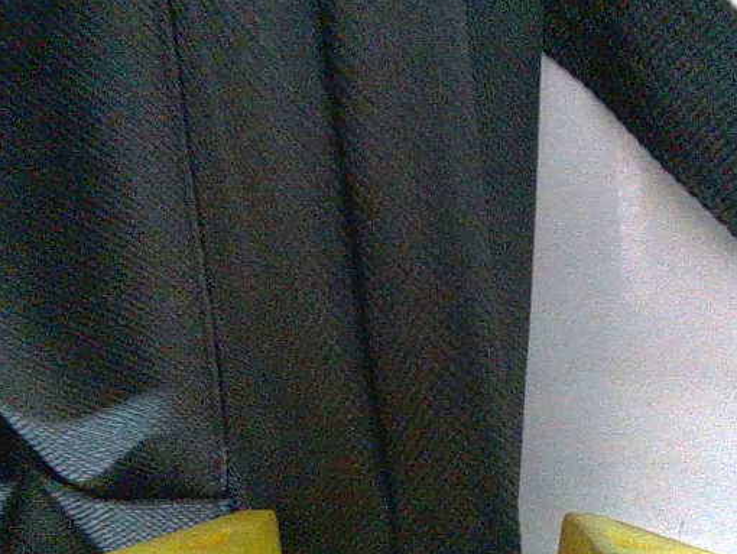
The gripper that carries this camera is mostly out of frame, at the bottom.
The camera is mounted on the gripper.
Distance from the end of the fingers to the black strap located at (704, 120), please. about 8.7cm
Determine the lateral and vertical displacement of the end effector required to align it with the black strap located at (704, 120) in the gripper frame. 4.9cm right and 6.2cm up
